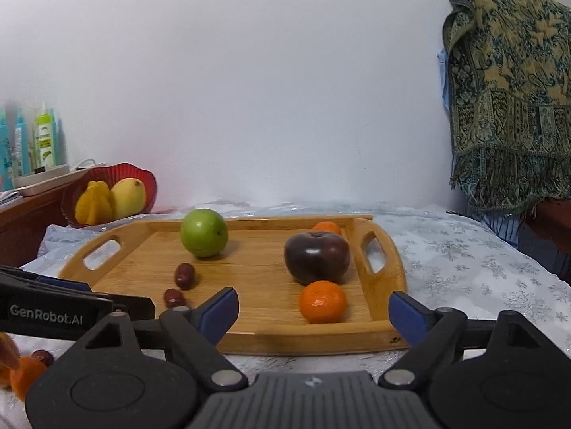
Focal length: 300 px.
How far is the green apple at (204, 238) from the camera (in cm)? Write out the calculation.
Physical size: about 5.7 cm
Edges: (204, 208), (204, 257)
Apparent size = 257 - 208 = 49 px
Depth = focal length * physical size / apparent size = 300 * 5.7 / 49 = 34.9 cm
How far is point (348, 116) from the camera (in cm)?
68.3
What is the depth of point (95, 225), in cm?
43.1
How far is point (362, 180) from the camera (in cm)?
73.3
